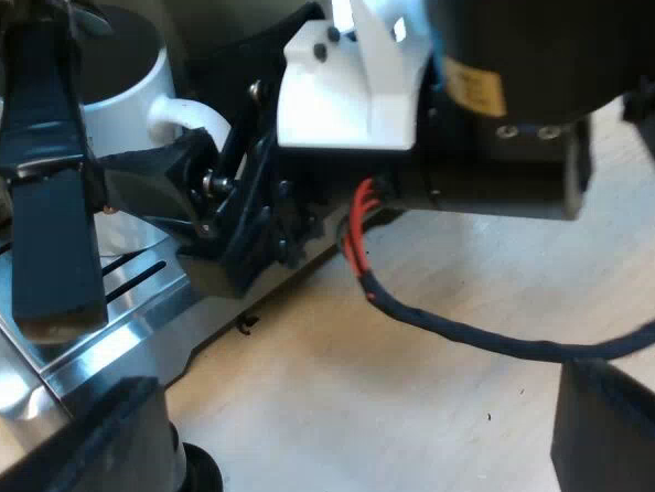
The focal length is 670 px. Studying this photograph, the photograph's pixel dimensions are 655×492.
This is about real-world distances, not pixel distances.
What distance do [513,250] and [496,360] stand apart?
0.09 metres

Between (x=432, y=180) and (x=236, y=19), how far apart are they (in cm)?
24.2

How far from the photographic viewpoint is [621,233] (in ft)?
1.47

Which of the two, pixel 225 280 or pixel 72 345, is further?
pixel 72 345

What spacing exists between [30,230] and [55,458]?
0.347 feet

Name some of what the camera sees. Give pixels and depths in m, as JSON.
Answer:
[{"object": "dark upright bar", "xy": [47, 196], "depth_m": 0.186}, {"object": "light wooden table", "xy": [398, 406], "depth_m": 0.362}, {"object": "white mug", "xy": [128, 92], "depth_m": 0.286}]

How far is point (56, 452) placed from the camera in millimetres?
88

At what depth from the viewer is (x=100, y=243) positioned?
0.34m

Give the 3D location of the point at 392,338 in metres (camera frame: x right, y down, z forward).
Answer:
(0.038, 0.054, 0.389)

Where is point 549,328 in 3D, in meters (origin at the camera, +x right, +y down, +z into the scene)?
(0.133, 0.049, 0.397)

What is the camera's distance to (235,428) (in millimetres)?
351

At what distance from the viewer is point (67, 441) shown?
91 millimetres

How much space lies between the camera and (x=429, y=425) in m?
0.35

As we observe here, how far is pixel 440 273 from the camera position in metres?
0.42

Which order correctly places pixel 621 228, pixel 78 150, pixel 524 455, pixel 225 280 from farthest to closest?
pixel 621 228, pixel 524 455, pixel 225 280, pixel 78 150

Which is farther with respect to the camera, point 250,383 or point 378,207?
point 250,383

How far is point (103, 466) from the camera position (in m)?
0.09
